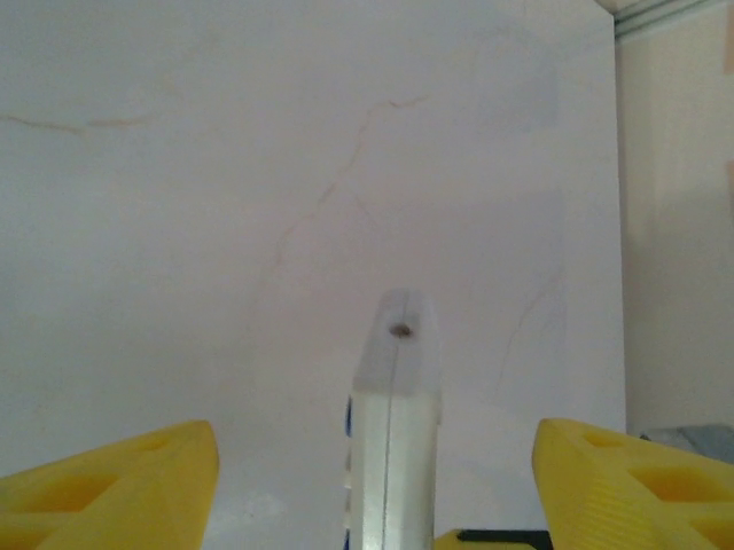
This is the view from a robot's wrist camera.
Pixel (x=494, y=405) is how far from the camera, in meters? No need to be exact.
0.43 meters

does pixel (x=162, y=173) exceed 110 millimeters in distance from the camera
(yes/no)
Yes

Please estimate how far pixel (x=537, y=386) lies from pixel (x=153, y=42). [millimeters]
458 millimeters

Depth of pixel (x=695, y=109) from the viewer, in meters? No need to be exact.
0.63 meters

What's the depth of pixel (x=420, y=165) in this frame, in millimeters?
373 millimeters

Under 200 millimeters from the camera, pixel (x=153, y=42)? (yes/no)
No

